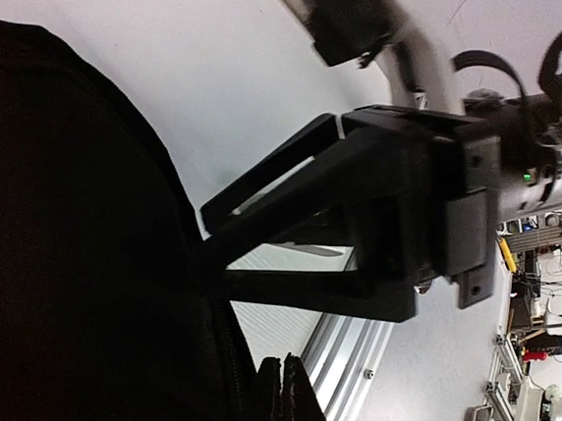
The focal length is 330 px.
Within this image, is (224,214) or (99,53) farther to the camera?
(99,53)

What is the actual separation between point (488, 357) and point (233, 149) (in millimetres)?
675

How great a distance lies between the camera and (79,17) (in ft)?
0.71

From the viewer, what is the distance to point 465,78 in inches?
19.00

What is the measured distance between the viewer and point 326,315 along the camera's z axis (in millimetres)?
321

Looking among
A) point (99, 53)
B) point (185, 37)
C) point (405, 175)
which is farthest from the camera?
point (185, 37)

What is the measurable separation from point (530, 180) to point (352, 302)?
90 mm

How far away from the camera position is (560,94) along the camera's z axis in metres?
0.10

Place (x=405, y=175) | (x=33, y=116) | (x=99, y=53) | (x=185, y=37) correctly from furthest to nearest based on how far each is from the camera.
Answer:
(x=185, y=37), (x=99, y=53), (x=33, y=116), (x=405, y=175)

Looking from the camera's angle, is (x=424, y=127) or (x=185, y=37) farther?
(x=185, y=37)

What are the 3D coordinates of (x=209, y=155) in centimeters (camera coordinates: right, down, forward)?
(-6.0, -4.6, 27.7)

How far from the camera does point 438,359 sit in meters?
0.43

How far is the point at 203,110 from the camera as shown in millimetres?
281

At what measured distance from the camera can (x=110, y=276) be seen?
0.14 metres

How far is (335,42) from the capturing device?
0.341 ft

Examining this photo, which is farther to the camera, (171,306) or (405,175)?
(171,306)

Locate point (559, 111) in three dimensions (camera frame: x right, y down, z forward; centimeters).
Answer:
(11.7, -4.1, 10.2)

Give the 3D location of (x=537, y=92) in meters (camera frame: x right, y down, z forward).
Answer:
(0.438, -0.197, 0.428)

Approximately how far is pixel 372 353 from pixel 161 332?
0.857 feet

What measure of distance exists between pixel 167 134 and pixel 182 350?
0.17m

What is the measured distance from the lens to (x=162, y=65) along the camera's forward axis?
10.32 inches

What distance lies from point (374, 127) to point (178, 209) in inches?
4.38

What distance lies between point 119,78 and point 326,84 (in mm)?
259
